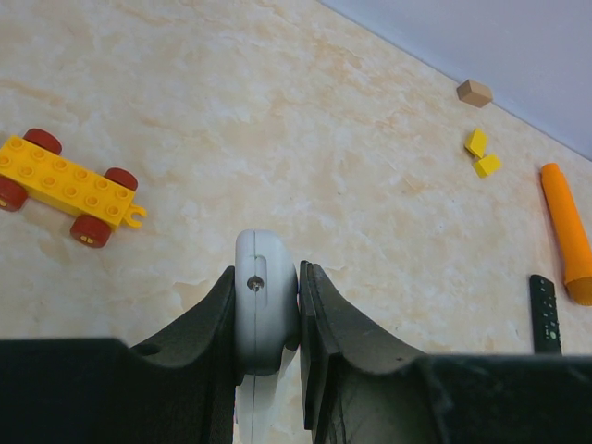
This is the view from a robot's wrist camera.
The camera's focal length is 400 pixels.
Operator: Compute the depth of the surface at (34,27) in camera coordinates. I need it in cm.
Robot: about 34.7 centimetres
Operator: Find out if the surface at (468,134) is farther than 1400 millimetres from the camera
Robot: no
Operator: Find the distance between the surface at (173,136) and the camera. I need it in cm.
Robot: about 37.4 centimetres
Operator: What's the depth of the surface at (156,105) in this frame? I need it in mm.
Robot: about 377 millimetres
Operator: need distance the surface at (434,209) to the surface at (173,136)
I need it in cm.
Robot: about 33.2 centimetres
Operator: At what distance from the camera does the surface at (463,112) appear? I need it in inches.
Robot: about 25.4 inches
